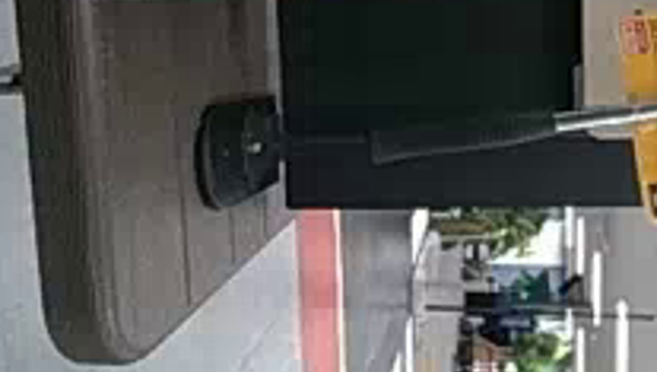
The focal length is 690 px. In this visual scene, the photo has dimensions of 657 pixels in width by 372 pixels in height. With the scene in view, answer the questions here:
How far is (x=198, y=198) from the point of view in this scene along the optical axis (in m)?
0.470

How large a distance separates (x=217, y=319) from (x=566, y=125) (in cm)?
196.4

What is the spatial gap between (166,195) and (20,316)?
1.081 m

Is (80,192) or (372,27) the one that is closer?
(80,192)

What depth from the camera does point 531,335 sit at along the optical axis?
568.1 centimetres

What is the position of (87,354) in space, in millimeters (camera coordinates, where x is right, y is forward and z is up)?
(-127, 373, -88)

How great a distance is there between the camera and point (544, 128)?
1.508ft

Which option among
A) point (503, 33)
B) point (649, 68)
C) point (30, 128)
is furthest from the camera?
point (503, 33)

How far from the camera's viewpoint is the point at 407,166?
62.1 cm

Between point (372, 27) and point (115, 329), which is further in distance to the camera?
point (372, 27)

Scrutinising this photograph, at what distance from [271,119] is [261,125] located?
2.2 centimetres

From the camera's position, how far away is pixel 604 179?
586 mm

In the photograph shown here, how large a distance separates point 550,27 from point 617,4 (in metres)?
0.056

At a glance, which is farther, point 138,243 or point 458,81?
point 458,81

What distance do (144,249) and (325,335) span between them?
331.8cm

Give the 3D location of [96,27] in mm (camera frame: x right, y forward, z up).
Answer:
(-117, 343, 80)

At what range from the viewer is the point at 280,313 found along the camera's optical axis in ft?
9.660

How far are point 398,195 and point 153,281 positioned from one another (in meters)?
0.279

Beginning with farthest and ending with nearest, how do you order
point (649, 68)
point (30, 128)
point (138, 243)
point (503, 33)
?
point (503, 33) → point (649, 68) → point (138, 243) → point (30, 128)

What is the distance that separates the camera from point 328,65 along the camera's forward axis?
24.11 inches

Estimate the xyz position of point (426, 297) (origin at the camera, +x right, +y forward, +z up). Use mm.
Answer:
(817, 5817, -913)

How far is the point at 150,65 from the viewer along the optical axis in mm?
399

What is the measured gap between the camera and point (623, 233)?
5.234 meters
